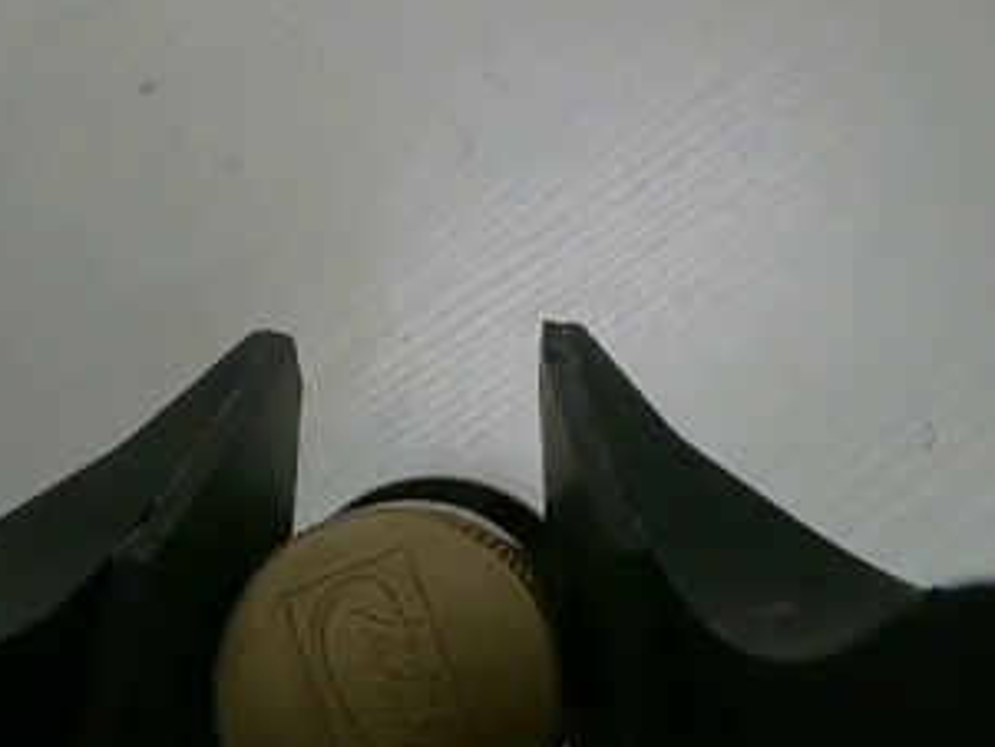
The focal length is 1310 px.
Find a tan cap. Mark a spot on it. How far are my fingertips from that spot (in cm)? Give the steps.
Where the fingertips would meet: at (418, 358), depth ≈ 14.9 cm
Tan cap: at (385, 675), depth ≈ 8.9 cm
Forward = object depth − fingertip depth = 8.9 − 14.9 = -6.0 cm
Right of the fingertips ≈ 0.0 cm
Down from the fingertips ≈ 1.4 cm
Straight-line distance = √(forward² + right² + down²) = √((-6.0)² + 0.0² + 1.4²) = 6.2 cm
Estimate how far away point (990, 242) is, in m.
0.277
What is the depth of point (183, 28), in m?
0.300
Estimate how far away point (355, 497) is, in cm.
26.8
